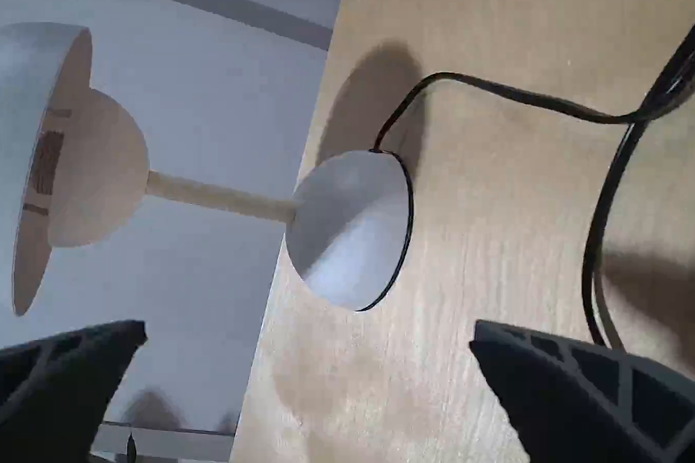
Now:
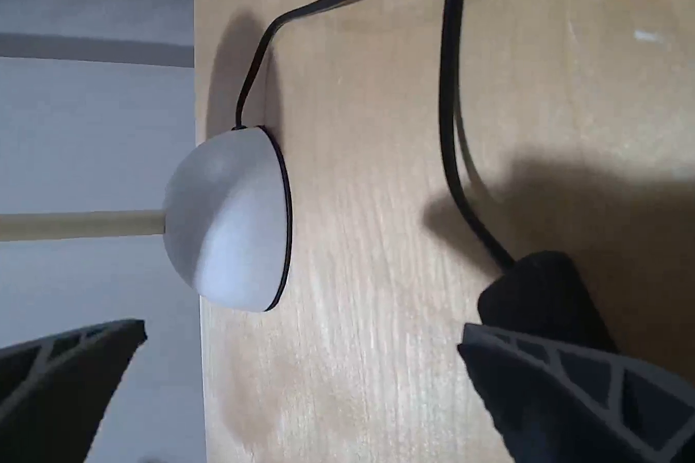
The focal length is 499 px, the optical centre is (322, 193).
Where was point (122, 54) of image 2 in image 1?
[229, 8]
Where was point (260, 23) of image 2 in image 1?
[418, 64]
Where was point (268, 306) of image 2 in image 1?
[362, 308]
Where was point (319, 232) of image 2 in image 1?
[435, 268]
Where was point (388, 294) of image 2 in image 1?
hidden
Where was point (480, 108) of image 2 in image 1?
[622, 238]
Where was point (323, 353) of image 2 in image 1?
[410, 366]
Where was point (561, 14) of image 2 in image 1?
out of view
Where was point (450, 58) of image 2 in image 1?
[608, 190]
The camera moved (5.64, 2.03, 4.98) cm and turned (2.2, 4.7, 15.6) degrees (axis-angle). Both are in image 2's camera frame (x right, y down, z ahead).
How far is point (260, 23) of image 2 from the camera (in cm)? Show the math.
Match in image 1: (418, 64)
Lens distortion: small
Without the rotation = (418, 64) rotated by (-2.2, -4.7, -15.6) degrees = (341, 70)
Shift in x = 341 − 260 = 81 px
Pixels from centre = 341 − 322 = 19 px
Depth = (focal length × move right − pixels from centre × move ahead) / shift = (499 × 5.64 − 19 × 4.98) / 81 = (2814.36 − 94.62) / 81 = 2719.74 / 81 = 33.6 cm
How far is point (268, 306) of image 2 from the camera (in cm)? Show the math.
Match in image 1: (362, 308)
Lens distortion: small
Without the rotation = (362, 308) rotated by (-2.2, -4.7, -15.6) degrees = (354, 318)
Shift in x = 354 − 268 = 86 px
Pixels from centre = 354 − 322 = 32 px
Depth = (focal length × move right − pixels from centre × move ahead) / shift = (499 × 5.64 − 32 × 4.98) / 86 = (2814.36 − 159.36) / 86 = 2655 / 86 = 30.9 cm
